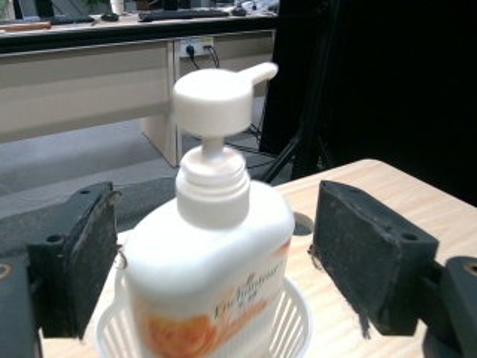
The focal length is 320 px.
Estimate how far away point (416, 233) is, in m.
0.07
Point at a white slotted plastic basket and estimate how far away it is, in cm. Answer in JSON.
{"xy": [115, 333], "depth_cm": 23.5}
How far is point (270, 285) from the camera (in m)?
0.18
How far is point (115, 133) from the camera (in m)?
2.22
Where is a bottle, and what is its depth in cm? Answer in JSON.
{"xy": [207, 246], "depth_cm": 14.4}
